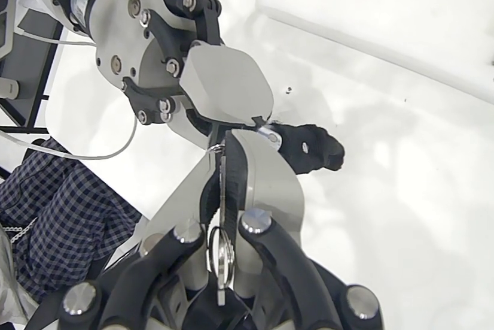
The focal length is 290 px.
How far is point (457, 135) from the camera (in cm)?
29.4
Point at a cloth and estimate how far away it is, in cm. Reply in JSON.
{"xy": [79, 221], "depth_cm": 64.1}
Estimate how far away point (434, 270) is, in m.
0.308
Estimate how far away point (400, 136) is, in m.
0.319
